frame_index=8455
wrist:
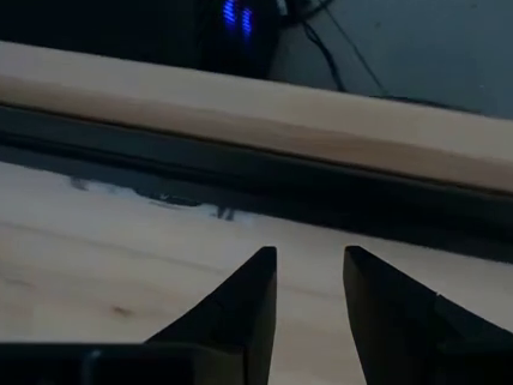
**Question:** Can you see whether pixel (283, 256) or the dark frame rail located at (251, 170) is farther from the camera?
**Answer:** pixel (283, 256)

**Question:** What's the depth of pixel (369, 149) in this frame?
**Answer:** ~13.1 cm

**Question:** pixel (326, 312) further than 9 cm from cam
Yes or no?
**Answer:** yes

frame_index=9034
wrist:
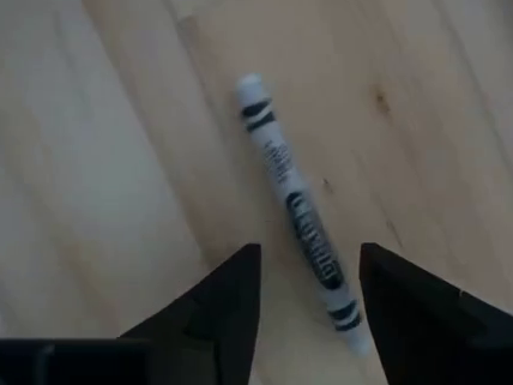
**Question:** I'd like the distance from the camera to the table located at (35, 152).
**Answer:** ~11.2 cm

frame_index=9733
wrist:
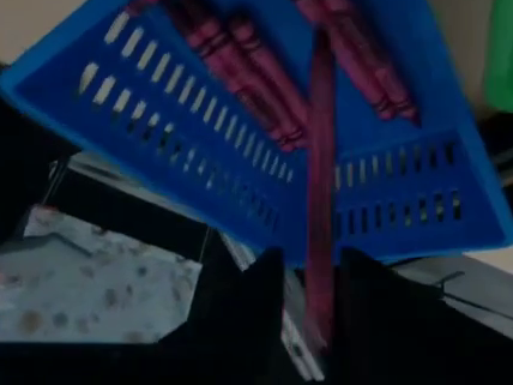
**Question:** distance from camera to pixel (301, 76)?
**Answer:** ~15.8 cm

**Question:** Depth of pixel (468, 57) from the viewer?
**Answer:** ~13.2 cm

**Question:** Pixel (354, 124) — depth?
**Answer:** ~17.4 cm

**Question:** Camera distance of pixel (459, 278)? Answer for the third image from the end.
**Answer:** ~14.1 cm

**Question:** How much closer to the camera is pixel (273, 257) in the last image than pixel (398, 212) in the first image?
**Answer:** 2.7 cm

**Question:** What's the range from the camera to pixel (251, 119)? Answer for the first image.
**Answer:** ~13.7 cm

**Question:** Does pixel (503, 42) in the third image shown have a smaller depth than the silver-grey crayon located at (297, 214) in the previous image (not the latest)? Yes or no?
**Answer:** yes

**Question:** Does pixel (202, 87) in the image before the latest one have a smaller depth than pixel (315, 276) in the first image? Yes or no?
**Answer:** yes

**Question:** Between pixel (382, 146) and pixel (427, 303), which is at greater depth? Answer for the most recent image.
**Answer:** pixel (382, 146)

